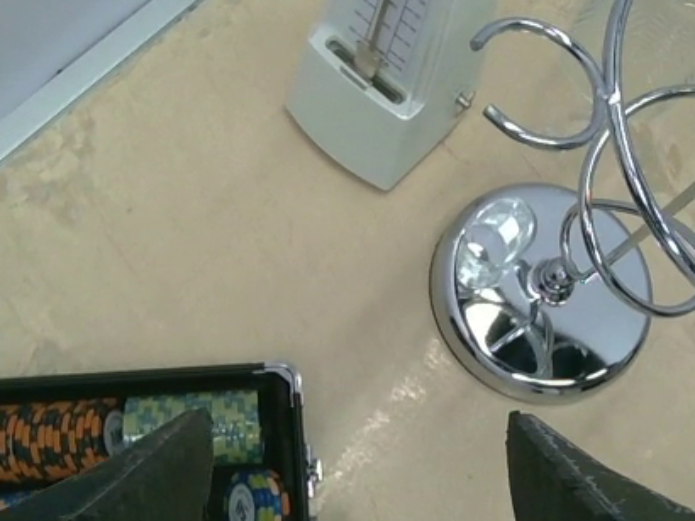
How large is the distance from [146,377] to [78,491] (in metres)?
0.26

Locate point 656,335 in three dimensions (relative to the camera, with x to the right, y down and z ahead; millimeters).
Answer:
(209, 50, 428)

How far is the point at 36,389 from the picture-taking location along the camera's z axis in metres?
0.34

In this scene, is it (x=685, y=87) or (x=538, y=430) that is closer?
(x=538, y=430)

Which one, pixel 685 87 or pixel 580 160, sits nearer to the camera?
pixel 685 87

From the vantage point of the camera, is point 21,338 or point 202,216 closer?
point 21,338

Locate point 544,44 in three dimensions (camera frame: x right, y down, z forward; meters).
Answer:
(0.151, -0.163, 0.507)

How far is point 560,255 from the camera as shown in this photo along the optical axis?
397 millimetres

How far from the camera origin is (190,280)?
40.9 centimetres

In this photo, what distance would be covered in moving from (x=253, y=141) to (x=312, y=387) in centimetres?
16.8

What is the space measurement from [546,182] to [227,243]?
0.22 meters

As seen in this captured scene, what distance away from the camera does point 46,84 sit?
45.1 centimetres

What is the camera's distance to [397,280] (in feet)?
1.39

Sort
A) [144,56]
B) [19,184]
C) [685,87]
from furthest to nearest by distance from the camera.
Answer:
[144,56] > [19,184] > [685,87]

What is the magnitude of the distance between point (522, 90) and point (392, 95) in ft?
0.47

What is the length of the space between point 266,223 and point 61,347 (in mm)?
141

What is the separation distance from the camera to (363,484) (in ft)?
1.23

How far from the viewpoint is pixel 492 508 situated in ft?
1.23

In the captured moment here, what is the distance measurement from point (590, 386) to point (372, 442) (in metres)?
0.14

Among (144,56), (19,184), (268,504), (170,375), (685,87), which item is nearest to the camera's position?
(685,87)

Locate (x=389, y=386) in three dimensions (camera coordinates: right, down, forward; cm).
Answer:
(2.5, 7.6, 39.6)

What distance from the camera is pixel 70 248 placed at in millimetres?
408

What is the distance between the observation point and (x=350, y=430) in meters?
0.38
